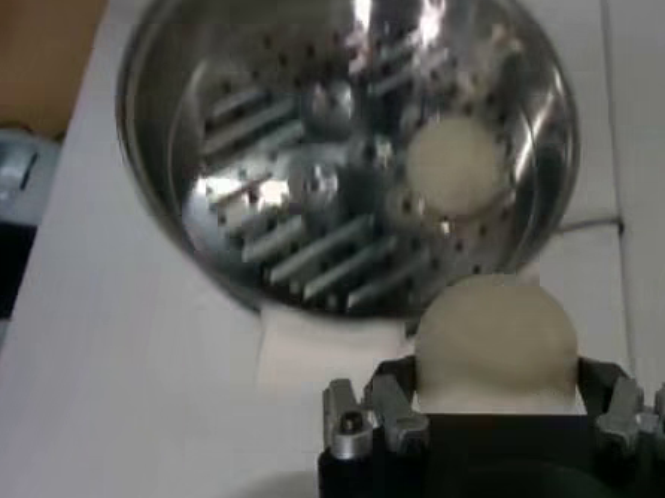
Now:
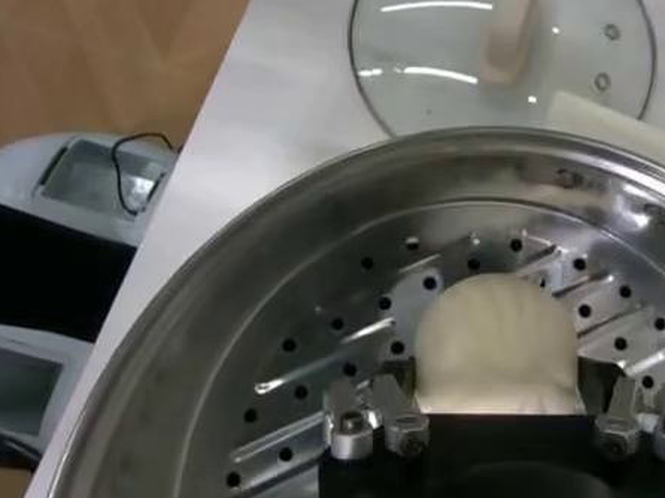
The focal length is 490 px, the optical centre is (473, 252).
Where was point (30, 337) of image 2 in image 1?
out of view
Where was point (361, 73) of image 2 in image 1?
out of view
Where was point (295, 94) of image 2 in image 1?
hidden
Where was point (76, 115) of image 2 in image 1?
out of view
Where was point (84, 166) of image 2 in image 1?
out of view
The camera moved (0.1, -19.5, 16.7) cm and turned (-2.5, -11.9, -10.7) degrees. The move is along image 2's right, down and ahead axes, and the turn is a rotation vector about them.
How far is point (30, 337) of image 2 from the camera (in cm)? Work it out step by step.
In image 1: out of view, so can't triangulate
Estimated depth ~ 80.6 cm
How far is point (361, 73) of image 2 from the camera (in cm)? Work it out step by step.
In image 1: out of view, so can't triangulate
Estimated depth ~ 43.1 cm
